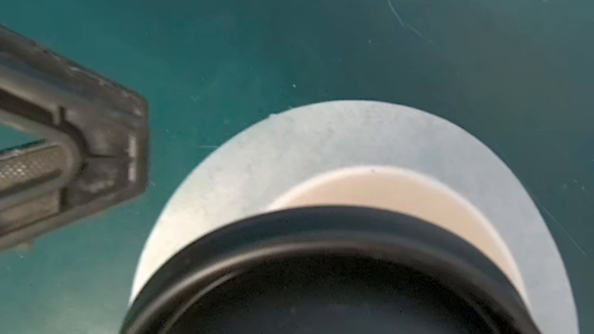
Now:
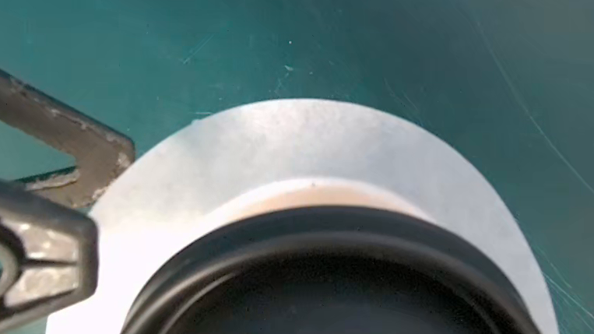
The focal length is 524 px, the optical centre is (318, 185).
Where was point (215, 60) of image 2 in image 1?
[222, 99]
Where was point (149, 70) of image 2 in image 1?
[158, 105]
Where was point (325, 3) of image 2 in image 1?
[324, 54]
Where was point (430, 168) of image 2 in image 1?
[466, 162]
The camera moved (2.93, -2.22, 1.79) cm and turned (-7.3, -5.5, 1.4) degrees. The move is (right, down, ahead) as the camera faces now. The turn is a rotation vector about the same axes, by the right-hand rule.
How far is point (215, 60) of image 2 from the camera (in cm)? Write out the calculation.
Match in image 1: (222, 99)
Lens distortion: small, but non-square pixels can throw off triangulation
Depth by eye ≈ 30.0 cm
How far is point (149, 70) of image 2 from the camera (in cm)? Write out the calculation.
Match in image 1: (158, 105)
Lens distortion: small, but non-square pixels can throw off triangulation
Depth by eye ≈ 30.1 cm
